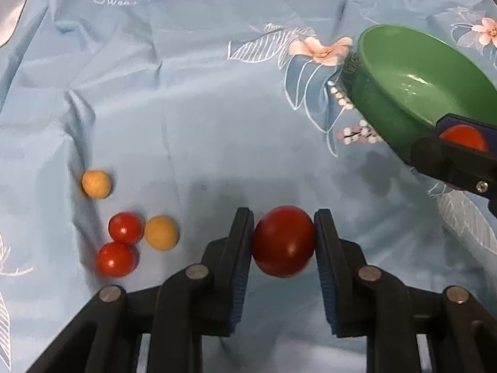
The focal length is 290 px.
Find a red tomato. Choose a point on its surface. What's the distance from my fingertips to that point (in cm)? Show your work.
Where the fingertips would meet: pixel (287, 220), depth ≈ 13.1 cm
Red tomato: pixel (283, 248), depth ≈ 10.3 cm
Forward = object depth - fingertip depth = 10.3 - 13.1 = -2.8 cm
Right of the fingertips ≈ -0.1 cm
Down from the fingertips ≈ 0.4 cm
Total distance = sqrt(forward^2 + right^2 + down^2) = sqrt((-2.8)^2 + (-0.1)^2 + 0.4^2) = 2.8 cm
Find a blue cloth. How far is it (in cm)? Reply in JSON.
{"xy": [191, 99], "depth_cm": 30.7}
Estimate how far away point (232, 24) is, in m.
0.417
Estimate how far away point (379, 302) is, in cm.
6.4
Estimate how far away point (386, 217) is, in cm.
23.1
